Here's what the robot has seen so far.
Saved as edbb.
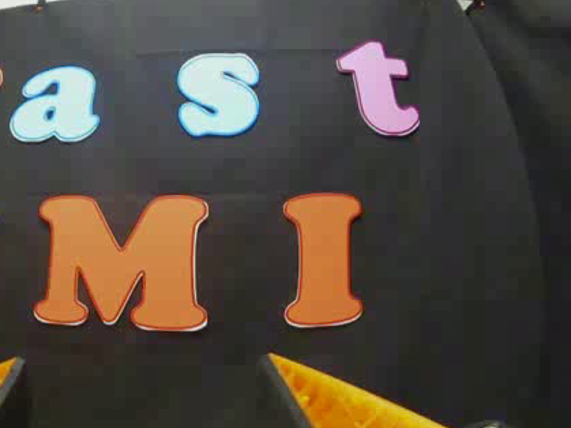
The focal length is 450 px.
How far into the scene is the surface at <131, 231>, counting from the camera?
0.908 meters
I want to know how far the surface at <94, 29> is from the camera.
1.090 meters
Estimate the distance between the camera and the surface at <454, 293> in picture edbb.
0.927 meters
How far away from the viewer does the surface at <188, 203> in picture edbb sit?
0.940 meters
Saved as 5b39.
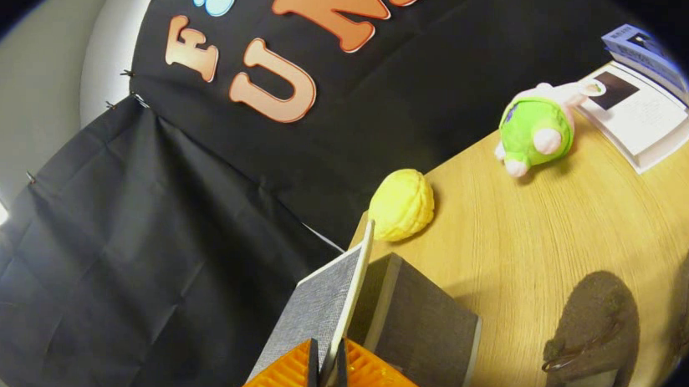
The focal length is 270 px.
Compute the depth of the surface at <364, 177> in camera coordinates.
0.975 meters
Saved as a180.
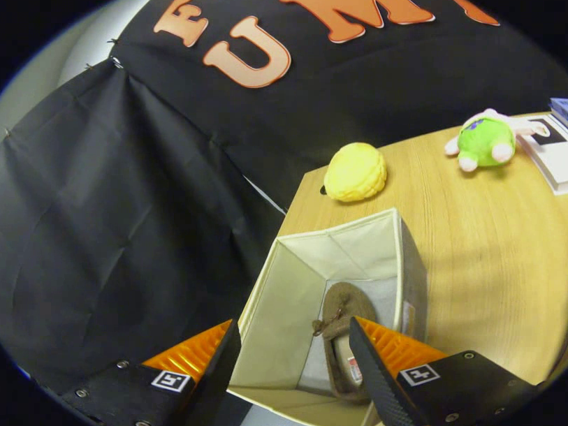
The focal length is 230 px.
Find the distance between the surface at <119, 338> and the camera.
0.557 meters
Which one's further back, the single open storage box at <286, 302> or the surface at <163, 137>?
the surface at <163, 137>
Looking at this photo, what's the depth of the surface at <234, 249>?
1.043 meters
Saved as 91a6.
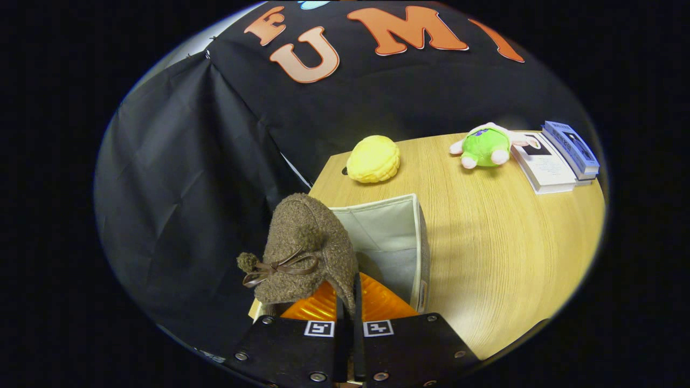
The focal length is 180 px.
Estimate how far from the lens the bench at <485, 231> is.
0.271 meters
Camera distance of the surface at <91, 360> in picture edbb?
0.816 meters
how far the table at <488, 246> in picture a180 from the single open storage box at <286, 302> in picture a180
0.337 meters
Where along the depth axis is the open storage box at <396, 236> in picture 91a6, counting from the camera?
0.278 meters
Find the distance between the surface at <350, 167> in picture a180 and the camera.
0.499 meters
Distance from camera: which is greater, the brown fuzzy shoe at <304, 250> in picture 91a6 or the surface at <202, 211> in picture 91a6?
the surface at <202, 211> in picture 91a6
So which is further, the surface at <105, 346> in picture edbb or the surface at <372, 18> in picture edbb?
the surface at <372, 18> in picture edbb
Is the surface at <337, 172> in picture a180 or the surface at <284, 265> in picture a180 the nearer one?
the surface at <284, 265> in picture a180
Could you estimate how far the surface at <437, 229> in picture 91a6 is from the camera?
0.334 meters
